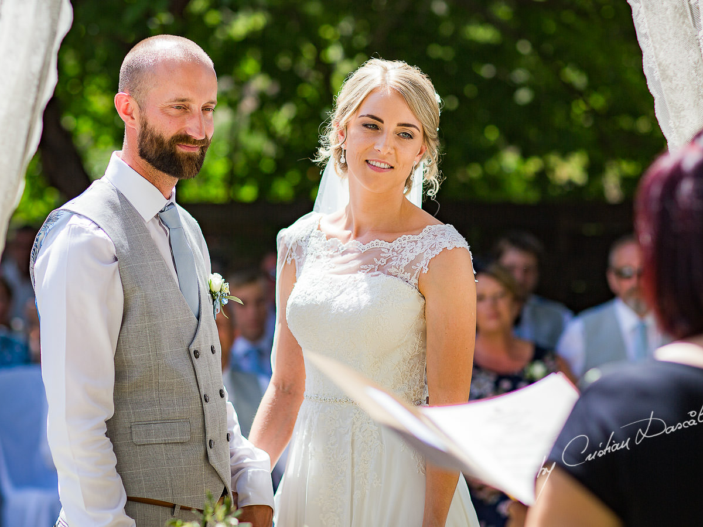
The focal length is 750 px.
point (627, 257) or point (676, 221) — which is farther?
point (627, 257)

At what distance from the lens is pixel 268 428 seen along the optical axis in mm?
2685

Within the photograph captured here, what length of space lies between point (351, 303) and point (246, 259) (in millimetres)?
5470

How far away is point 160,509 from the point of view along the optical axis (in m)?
2.00

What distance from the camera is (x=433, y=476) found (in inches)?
90.3

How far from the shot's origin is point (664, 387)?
113 cm

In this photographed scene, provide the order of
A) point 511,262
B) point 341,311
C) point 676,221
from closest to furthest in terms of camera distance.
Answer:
point 676,221 < point 341,311 < point 511,262

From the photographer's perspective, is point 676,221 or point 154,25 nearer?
point 676,221

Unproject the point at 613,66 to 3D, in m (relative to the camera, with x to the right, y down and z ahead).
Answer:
(2.54, -1.91, 7.25)

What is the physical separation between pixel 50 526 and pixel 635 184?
21.0ft

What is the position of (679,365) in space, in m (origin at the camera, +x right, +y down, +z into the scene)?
(0.50, 0.16, 1.14)

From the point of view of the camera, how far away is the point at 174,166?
7.19ft

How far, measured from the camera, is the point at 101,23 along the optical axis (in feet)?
18.9

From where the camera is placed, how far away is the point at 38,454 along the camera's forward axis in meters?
5.52

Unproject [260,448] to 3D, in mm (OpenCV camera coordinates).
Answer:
(-320, 656, 2657)

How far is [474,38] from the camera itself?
7266mm

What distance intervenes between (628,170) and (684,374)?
7.58 metres

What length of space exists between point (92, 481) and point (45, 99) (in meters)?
1.01

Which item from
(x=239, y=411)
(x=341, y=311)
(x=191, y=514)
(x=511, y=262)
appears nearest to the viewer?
(x=191, y=514)

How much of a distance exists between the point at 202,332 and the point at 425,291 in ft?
2.34

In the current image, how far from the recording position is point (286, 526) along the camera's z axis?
250 cm

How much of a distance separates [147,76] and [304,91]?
18.0ft
